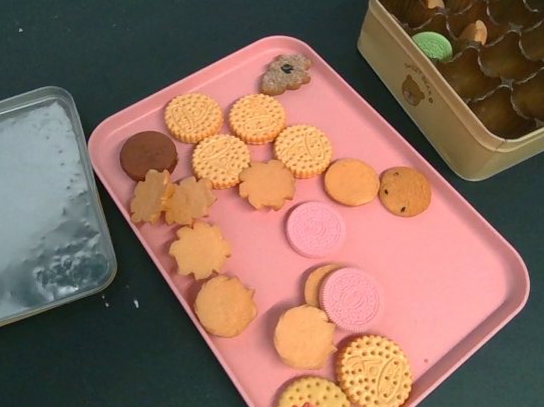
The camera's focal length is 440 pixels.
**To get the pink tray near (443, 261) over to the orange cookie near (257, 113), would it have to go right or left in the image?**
left

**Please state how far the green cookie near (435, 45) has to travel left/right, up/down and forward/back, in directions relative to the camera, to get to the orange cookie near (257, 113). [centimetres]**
left: 14.8, down: 5.7, forward: 0.2

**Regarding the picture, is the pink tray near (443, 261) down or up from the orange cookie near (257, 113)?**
down

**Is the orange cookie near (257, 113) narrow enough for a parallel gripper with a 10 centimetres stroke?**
Yep

